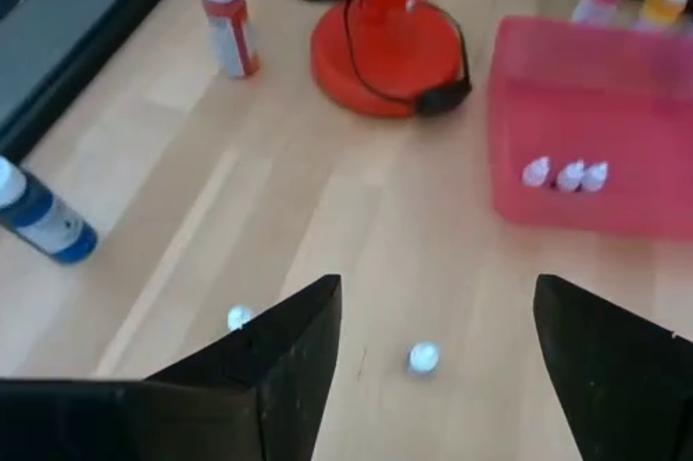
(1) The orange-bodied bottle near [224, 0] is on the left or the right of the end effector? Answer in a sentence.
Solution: Measured against the claw, the orange-bodied bottle near [224, 0] lies left.
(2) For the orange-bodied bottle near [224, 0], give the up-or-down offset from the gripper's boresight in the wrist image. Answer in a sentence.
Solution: Aligning the fingers with the orange-bodied bottle near [224, 0], as seen in the wrist camera, takes a vertical move of 97 millimeters up.
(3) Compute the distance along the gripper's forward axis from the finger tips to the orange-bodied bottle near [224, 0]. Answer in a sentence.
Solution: In the gripper's forward direction, the gap from the tips to the orange-bodied bottle near [224, 0] measures 296 millimeters.
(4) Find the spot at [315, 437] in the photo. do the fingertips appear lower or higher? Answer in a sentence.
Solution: The fingertips are higher in the photo.
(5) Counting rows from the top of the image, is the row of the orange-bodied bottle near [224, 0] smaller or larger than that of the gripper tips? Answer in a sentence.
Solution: The row number is smaller for the orange-bodied bottle near [224, 0].
